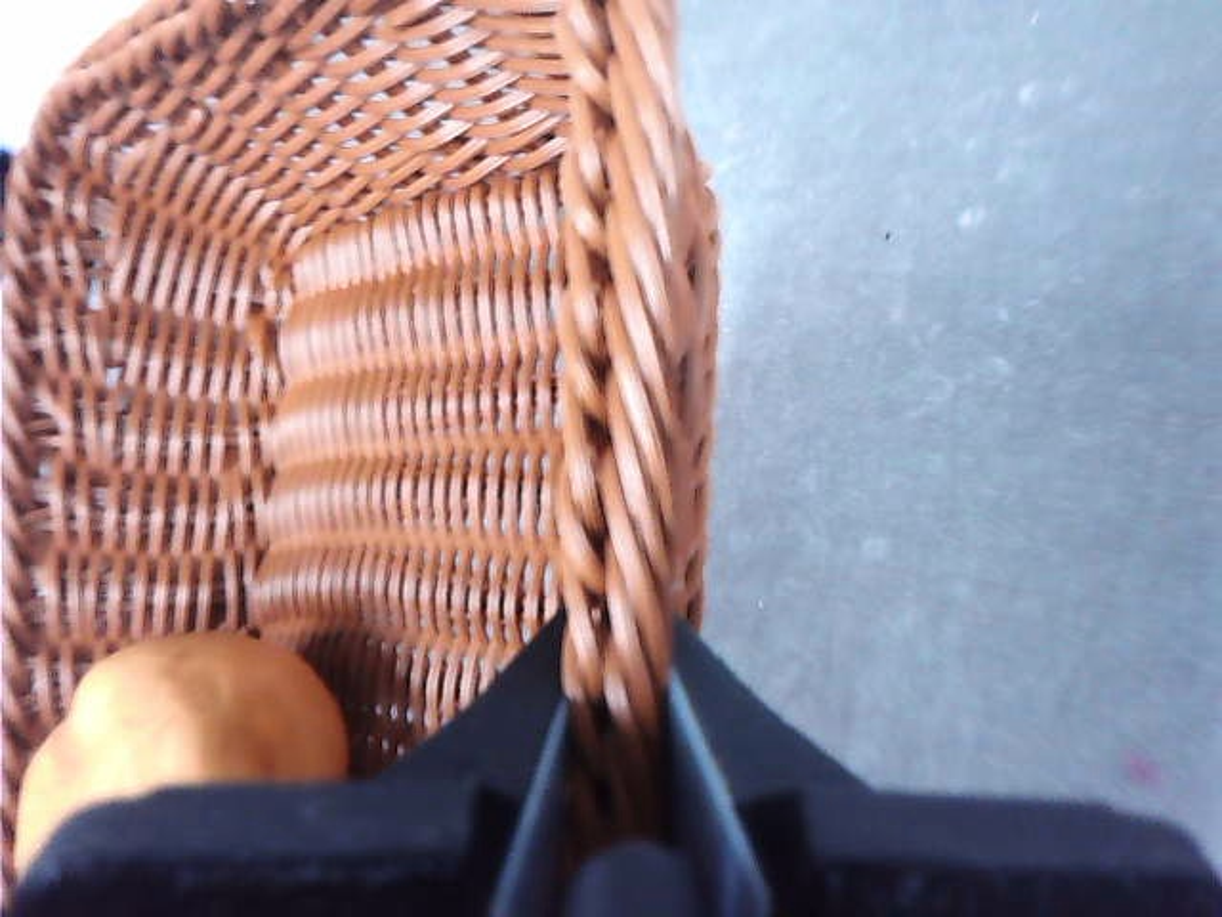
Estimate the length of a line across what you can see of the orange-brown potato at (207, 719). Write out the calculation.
Actual size ≈ 6.6 cm
Endpoints: (24, 776), (323, 684)
Size in the image = √((323 - 24)² + (776 - 684)²) = 313 px
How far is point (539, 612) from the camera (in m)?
0.17
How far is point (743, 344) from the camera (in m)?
0.45
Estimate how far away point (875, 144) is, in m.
0.48
